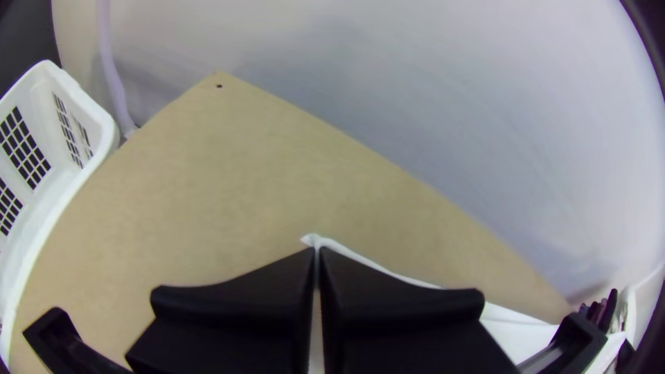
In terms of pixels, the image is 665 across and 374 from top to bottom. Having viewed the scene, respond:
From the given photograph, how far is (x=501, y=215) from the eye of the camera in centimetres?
29.4

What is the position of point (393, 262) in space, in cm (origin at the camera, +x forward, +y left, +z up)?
(19.0, -6.6, -6.1)

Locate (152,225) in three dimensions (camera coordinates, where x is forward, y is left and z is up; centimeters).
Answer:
(14.2, 11.8, -2.4)

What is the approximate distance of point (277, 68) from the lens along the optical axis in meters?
0.275

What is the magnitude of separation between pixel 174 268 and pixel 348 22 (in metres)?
0.270

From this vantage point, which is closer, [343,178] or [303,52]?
[343,178]

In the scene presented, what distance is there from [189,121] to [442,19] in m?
0.263

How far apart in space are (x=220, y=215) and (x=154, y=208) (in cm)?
5.4

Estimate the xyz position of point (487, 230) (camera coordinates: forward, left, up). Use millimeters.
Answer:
(255, -228, -52)

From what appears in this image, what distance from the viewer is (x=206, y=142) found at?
191mm

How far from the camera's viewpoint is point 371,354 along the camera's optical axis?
3.8cm

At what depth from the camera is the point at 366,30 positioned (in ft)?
0.664

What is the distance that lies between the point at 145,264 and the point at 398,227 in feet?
0.688

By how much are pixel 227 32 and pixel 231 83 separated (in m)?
0.094

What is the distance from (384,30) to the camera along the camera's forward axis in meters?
0.195

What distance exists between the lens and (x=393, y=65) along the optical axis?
0.221 m

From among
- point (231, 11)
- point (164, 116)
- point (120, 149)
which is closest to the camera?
point (120, 149)

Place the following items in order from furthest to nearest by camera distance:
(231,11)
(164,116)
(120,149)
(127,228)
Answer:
1. (231,11)
2. (164,116)
3. (120,149)
4. (127,228)

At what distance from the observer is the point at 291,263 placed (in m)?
0.072

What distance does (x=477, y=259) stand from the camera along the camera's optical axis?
0.225 metres

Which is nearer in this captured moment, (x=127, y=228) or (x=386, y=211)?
(x=127, y=228)

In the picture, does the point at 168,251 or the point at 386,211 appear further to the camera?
the point at 386,211

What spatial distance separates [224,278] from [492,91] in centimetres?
30.5
